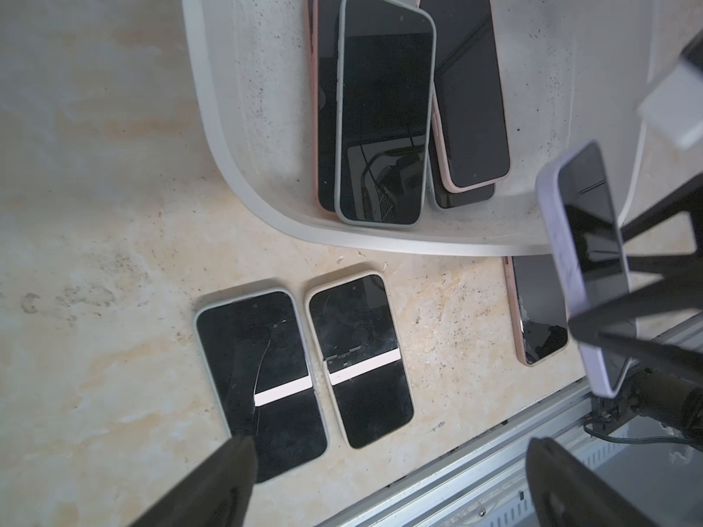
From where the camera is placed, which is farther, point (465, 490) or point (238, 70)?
point (465, 490)

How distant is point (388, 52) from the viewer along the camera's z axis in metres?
0.21

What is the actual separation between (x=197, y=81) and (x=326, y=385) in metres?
0.22

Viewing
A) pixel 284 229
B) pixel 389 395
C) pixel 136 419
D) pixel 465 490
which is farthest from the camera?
pixel 465 490

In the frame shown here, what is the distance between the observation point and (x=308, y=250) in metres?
0.25

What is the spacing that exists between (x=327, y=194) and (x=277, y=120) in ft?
0.23

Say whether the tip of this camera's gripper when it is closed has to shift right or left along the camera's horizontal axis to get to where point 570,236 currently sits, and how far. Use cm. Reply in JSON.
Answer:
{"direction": "right", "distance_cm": 10.8}

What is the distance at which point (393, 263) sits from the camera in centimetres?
27.3

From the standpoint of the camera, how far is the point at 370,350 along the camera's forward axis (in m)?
0.26

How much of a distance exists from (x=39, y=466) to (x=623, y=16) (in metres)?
0.56

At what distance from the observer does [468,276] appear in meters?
0.29

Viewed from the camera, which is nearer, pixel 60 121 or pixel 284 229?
pixel 284 229

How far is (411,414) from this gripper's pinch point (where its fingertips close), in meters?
0.21

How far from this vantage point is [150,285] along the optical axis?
0.22 meters

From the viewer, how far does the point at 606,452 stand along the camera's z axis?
0.37 metres

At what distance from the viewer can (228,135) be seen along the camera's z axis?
0.532 feet

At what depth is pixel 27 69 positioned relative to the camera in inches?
7.84

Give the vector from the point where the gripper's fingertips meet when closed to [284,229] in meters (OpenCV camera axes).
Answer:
(-0.046, -0.071, 0.078)

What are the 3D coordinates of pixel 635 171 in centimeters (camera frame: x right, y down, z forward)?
(25.0, -7.6, 23.9)

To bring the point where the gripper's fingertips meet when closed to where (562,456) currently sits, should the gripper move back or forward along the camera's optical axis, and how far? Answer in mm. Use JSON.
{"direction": "back", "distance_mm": 19}

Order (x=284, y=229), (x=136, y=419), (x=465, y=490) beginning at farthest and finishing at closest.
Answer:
(x=465, y=490), (x=136, y=419), (x=284, y=229)

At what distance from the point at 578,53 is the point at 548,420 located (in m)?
0.39

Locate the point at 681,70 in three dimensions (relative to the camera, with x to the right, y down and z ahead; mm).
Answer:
(132, -72, 108)

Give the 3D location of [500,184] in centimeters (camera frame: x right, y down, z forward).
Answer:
(15.6, -7.6, 29.5)

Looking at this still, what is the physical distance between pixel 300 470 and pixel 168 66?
31.0cm

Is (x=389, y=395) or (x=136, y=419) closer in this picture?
(x=136, y=419)

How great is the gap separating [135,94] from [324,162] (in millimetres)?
128
